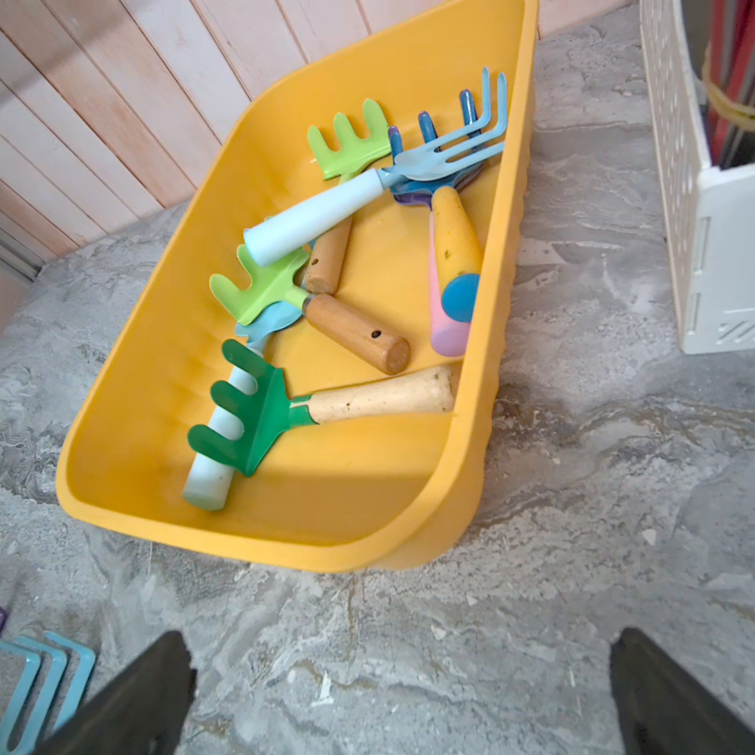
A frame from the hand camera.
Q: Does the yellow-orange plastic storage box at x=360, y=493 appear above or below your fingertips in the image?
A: Above.
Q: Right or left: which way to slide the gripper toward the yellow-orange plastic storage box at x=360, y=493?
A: Left.
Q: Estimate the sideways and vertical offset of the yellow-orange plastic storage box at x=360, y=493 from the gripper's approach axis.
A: 25 millimetres left, then 64 millimetres down.
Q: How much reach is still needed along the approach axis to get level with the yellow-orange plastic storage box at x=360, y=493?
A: 135 millimetres.
